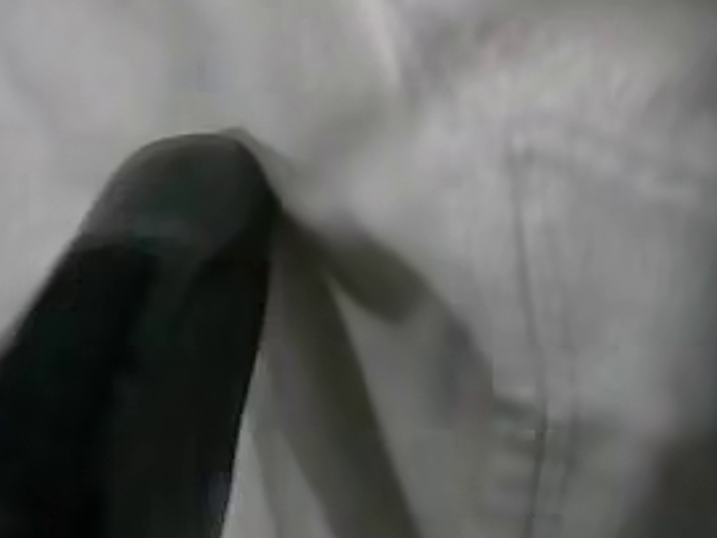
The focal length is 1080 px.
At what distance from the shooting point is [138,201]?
0.082 m

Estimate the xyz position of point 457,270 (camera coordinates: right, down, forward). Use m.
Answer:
(0.008, 0.000, 0.088)

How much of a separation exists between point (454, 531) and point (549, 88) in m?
0.044

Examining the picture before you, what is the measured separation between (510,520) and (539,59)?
4.2 centimetres

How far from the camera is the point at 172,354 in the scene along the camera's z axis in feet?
0.235

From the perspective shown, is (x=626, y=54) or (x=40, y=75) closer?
(x=626, y=54)

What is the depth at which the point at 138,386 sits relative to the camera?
0.067 metres

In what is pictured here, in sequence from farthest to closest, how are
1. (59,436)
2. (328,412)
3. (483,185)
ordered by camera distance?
(328,412), (483,185), (59,436)

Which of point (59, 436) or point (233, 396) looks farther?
point (233, 396)

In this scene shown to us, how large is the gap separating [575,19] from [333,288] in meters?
0.033

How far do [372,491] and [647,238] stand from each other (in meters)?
0.040

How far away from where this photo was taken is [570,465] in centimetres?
9.2

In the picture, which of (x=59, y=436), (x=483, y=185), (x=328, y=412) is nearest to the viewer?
(x=59, y=436)

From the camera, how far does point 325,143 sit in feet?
0.301

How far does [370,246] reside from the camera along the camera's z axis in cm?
9.2

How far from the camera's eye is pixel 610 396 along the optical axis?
88 millimetres

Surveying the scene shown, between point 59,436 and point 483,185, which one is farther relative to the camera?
point 483,185

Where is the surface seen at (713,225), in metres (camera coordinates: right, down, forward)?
(0.028, -0.003, 0.081)

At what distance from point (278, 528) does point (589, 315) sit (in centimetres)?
4.6

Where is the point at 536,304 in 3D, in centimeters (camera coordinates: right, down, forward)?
(1.4, 0.3, 8.6)

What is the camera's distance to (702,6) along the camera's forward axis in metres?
0.080

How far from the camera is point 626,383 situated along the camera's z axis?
0.286 ft
